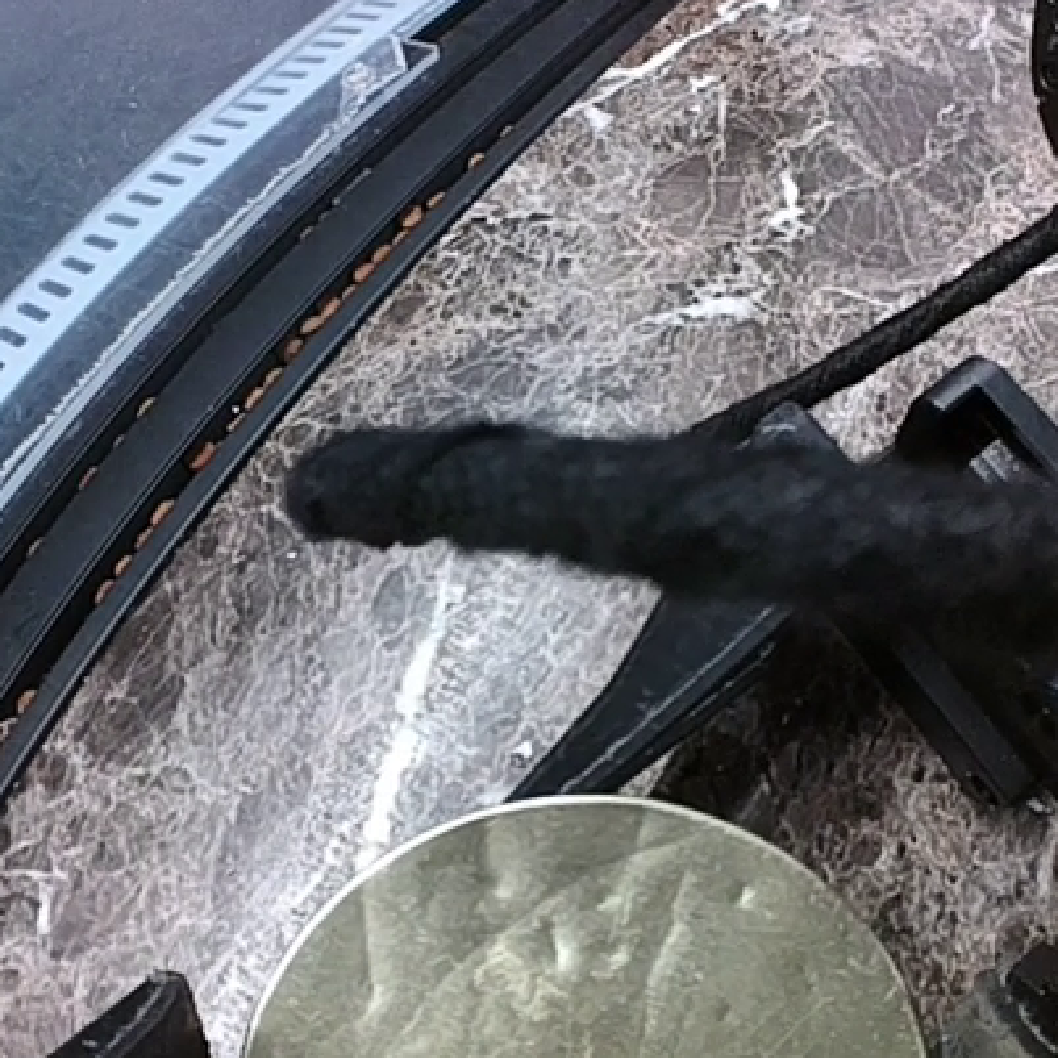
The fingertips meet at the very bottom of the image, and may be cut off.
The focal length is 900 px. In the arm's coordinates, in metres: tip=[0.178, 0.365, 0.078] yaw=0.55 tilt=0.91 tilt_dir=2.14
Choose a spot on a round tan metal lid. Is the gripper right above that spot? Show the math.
Round tan metal lid: at (575, 1004)
Going straight down, the gripper lands at: (578, 1035)
Gap right in the picture ~ 0.000 m
Gap up in the picture ~ 0.004 m
Picture right, in the arm's axes = (cos(yaw), sin(yaw)) = (cos(0.55), sin(0.55)) = (0.853, 0.523)
Picture up, in the arm's axes = (-sin(yaw), cos(yaw)) = (-0.523, 0.853)
Move = gap right * picture right + gap up * picture up = 0.000 * (0.853, 0.523) + 0.004 * (-0.523, 0.853) = (-0.002, 0.003) m
Target = tip + move = (0.178, 0.365) + (-0.002, 0.003) = (0.176, 0.368) m
Length of the move = sqrt((-0.002)**2 + 0.003**2) = 0.004 m
Lined up (within 0.02 m)? 0.004 < 0.02, so yes
